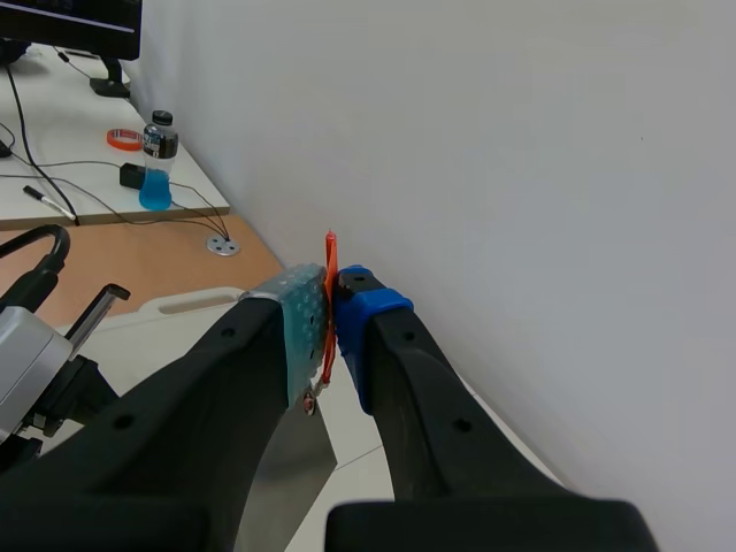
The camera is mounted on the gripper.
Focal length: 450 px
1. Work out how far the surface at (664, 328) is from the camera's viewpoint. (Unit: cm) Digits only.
51.0
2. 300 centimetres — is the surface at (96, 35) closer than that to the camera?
yes
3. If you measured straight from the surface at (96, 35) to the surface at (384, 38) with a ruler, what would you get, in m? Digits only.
0.912
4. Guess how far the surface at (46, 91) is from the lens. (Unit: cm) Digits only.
129.5
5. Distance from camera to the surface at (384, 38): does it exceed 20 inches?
yes
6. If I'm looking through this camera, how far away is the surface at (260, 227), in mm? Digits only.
1108
